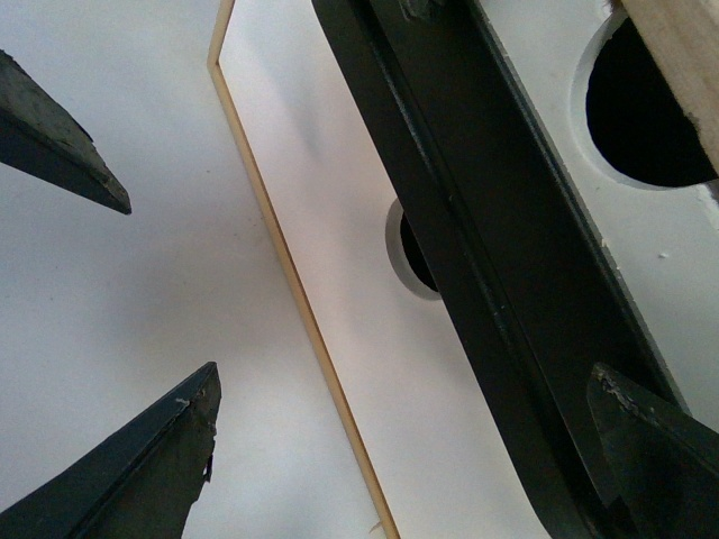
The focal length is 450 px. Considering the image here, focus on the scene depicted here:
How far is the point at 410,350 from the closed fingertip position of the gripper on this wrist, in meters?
0.076

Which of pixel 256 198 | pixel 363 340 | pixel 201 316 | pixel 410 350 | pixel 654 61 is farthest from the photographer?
pixel 256 198

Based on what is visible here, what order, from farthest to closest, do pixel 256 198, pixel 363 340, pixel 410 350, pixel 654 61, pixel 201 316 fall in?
pixel 256 198 > pixel 201 316 > pixel 363 340 > pixel 410 350 > pixel 654 61

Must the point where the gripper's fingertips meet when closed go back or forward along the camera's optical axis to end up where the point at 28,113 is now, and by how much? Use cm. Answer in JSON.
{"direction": "back", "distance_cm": 1.8}

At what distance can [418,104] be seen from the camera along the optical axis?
10.7 centimetres

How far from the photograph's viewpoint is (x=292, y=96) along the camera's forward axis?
0.667ft

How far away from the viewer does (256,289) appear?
9.78 inches

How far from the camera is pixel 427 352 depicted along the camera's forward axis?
16.7cm

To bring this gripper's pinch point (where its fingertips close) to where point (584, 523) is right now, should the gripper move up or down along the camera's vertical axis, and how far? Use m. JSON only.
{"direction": "down", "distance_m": 0.025}

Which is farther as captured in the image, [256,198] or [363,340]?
[256,198]

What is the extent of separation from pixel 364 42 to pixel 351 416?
18.3 centimetres

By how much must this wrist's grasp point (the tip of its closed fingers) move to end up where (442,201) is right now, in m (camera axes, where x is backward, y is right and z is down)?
(0.001, 0.010, -0.039)

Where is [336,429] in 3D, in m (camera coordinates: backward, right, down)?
(-0.241, -0.013, 0.084)

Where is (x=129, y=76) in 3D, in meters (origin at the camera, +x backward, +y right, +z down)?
(-0.257, -0.133, -0.115)

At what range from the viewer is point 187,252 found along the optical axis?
23.7cm

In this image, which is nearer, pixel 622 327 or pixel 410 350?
pixel 622 327

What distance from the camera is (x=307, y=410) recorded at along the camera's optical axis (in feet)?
0.779

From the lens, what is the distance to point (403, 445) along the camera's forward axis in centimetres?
19.7

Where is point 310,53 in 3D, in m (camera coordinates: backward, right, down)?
(-0.183, -0.020, -0.091)

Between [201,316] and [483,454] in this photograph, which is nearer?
[483,454]

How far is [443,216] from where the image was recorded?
10.0cm

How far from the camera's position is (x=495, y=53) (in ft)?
0.369

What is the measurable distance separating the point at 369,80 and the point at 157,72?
0.697 feet

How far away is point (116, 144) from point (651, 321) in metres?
0.254

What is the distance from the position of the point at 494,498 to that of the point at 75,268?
20.6cm

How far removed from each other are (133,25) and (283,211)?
15.5 cm

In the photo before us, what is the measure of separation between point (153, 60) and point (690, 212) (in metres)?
0.287
